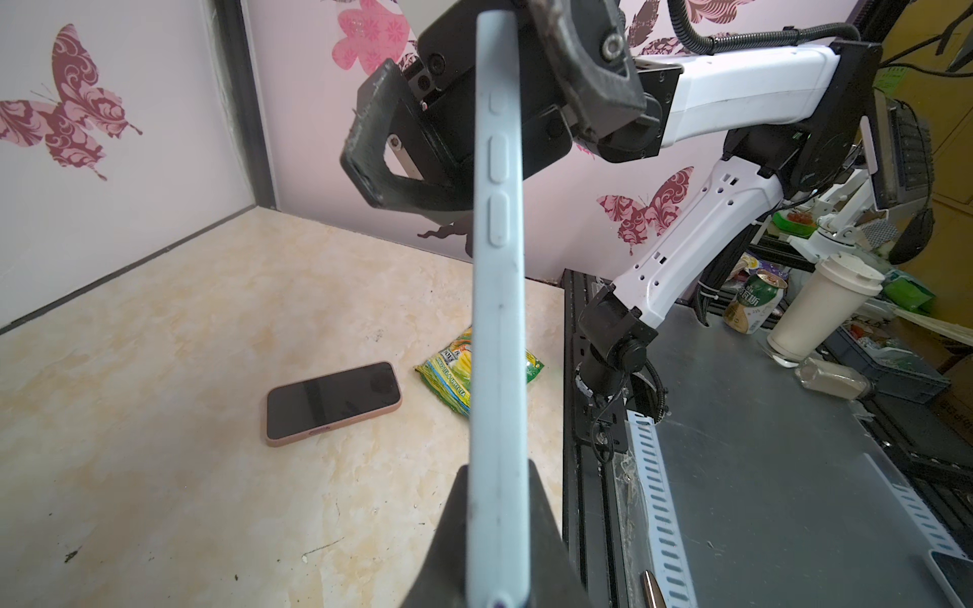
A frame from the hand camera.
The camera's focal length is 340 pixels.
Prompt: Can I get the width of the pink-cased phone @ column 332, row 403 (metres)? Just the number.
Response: 0.071

